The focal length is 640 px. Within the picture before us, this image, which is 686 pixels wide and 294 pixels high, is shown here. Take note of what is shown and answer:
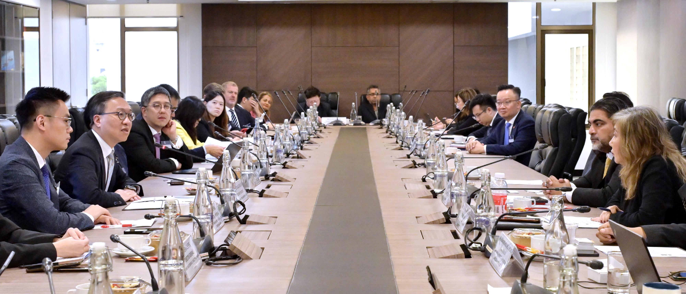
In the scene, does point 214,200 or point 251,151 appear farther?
point 251,151

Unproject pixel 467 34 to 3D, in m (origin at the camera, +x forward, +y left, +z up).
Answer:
(10.01, -1.95, 1.75)

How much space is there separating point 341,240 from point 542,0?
8.31m

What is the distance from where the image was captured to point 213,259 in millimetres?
1730

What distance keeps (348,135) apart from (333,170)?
2.48 meters

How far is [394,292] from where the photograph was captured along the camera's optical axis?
1.48 m

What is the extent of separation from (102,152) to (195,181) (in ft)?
1.62

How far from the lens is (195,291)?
1481mm

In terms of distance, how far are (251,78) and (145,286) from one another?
8.88 m

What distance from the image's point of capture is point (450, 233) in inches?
82.2

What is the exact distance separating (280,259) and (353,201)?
90 cm

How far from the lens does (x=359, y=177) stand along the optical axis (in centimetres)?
334

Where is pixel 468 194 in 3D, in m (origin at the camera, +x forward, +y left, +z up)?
(2.53, -0.50, -0.19)

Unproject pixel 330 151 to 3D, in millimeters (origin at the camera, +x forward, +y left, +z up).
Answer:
(4570, 92, -34)

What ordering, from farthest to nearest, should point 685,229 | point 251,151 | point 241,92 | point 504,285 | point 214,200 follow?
1. point 241,92
2. point 251,151
3. point 214,200
4. point 685,229
5. point 504,285

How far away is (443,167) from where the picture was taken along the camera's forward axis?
114 inches

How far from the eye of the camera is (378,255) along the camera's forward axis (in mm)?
1798

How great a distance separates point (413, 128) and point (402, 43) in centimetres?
487

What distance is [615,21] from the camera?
948cm

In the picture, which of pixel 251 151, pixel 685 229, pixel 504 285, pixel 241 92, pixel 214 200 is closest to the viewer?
pixel 504 285

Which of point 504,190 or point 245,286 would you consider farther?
point 504,190

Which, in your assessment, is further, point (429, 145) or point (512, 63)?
point (512, 63)

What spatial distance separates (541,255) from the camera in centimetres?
133
